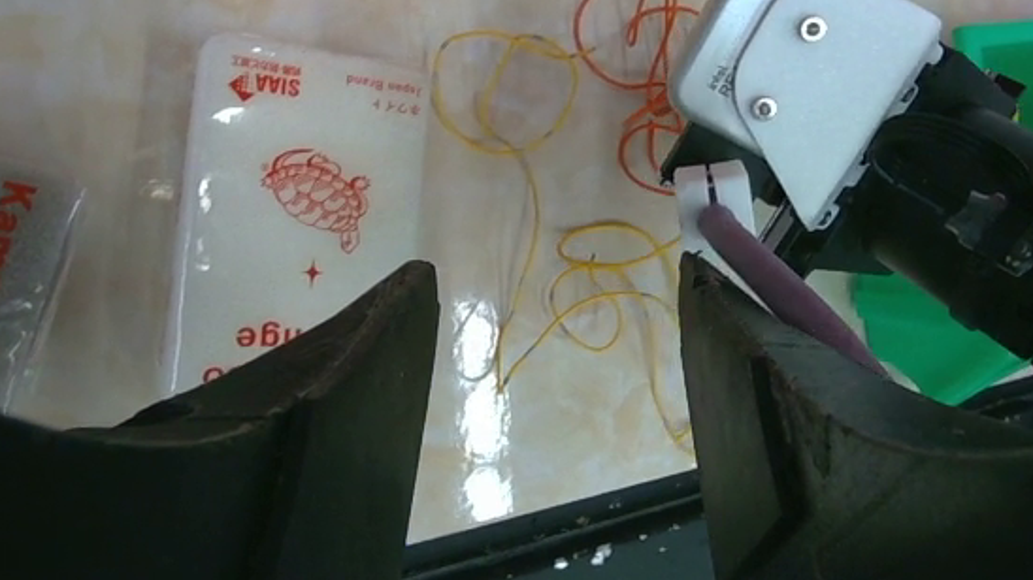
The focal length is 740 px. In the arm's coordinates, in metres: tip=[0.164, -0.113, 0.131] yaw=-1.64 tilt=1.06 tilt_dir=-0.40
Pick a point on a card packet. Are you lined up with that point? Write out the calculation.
Card packet: pixel (298, 219)
Spot straight below the gripper: (381, 268)
Error right in the picture ≈ -0.034 m
Error up in the picture ≈ 0.015 m
Picture right, in the arm's axes = (cos(yaw), sin(yaw)) = (cos(-1.64), sin(-1.64)) = (-0.069, -0.998)
Picture up, in the arm's axes = (-sin(yaw), cos(yaw)) = (0.998, -0.069)
Move = error right × picture right + error up × picture up = -0.034 × (-0.069, -0.998) + 0.015 × (0.998, -0.069) = (0.017, 0.033) m
New position = tip + move = (0.164, -0.113) + (0.017, 0.033) = (0.181, -0.080) m
Distance to move = √(0.017² + 0.033²) = 0.037 m
Lined up (within 0.02 m)? 0.037 ≥ 0.02, so no
